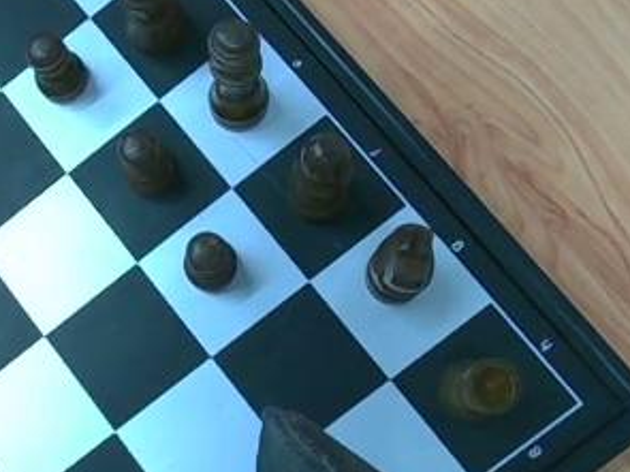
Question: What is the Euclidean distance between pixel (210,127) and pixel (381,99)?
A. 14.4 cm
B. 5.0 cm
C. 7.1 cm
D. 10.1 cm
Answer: B

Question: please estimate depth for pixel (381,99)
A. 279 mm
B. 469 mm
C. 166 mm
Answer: A

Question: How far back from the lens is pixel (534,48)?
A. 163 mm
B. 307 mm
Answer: B

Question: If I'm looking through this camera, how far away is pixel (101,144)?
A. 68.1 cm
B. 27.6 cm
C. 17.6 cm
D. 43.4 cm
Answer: B

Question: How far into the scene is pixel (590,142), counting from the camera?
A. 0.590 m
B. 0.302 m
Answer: B

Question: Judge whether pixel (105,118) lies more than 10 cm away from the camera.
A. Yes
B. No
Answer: A

